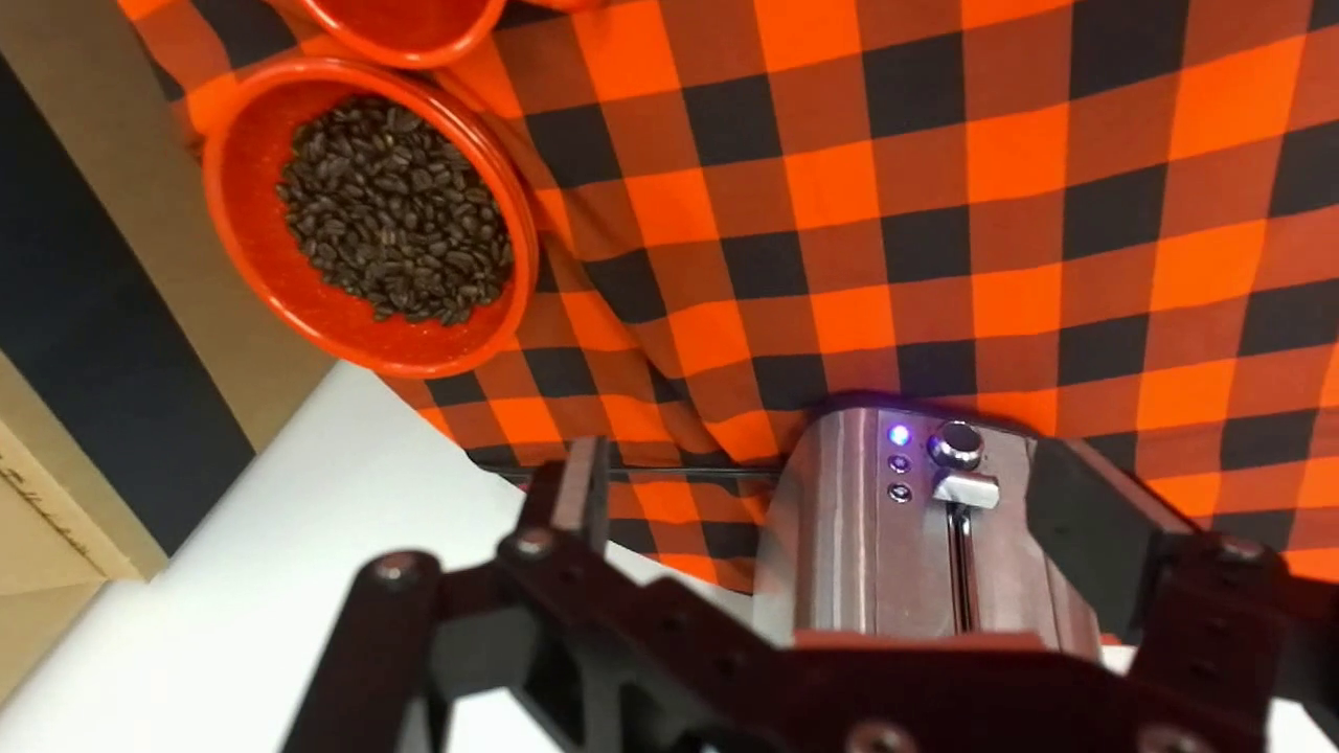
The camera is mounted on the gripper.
How broad is the round red bowl at [247, 214], in centimeters? Tell me briefly. Answer: Maybe 16 cm.
What's the distance from my viewpoint to the round red bowl at [247, 214], in centimeters? Tell me briefly. Answer: About 39 cm.
